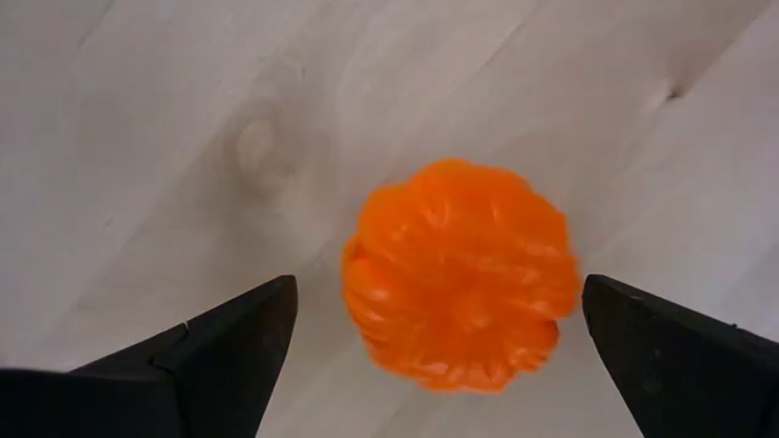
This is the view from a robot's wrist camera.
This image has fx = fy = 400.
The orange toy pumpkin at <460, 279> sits 3.2 cm from the gripper's fingertips.
